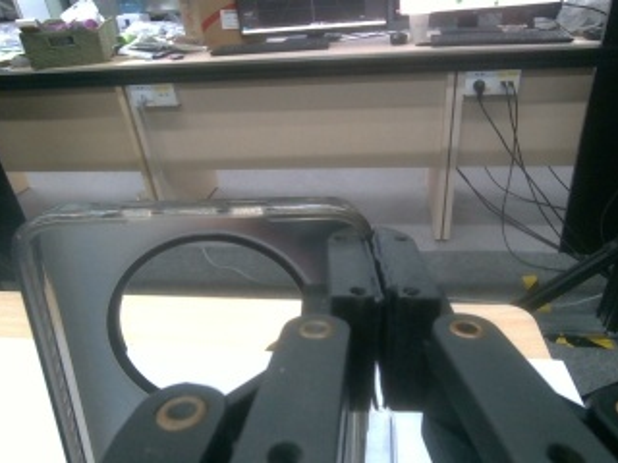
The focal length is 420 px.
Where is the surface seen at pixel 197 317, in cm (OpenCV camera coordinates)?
(-12.3, 9.6, 47.3)

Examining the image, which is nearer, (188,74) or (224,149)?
(188,74)

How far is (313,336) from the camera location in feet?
0.224

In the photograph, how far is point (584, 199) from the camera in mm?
1203

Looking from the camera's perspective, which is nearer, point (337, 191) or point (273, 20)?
point (273, 20)

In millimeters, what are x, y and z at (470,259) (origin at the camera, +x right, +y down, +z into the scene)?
(619, 107, 1582)

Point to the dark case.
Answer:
[84,319]

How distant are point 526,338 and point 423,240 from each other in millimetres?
1361

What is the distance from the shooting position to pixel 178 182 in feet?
6.079

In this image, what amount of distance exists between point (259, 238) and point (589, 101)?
1.247 m

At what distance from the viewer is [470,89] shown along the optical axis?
4.539 ft

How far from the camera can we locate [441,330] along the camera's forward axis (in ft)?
0.225

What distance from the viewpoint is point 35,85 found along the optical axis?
3.956ft

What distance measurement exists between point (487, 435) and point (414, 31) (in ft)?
5.424

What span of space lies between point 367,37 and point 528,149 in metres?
0.708

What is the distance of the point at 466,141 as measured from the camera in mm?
1474

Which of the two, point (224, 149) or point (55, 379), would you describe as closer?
point (55, 379)

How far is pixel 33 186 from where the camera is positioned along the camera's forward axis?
262.0cm
